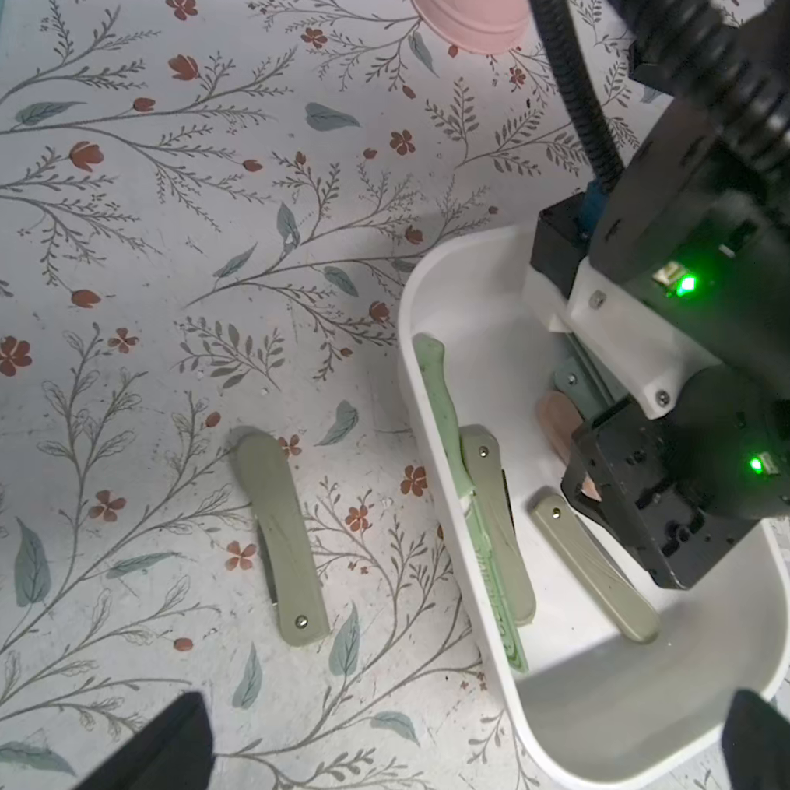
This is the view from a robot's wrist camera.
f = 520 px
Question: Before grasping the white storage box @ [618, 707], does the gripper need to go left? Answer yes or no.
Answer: no

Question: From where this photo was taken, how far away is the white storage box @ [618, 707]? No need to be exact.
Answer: 280 mm

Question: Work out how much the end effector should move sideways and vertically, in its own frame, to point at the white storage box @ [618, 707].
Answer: right: 82 mm; down: 167 mm

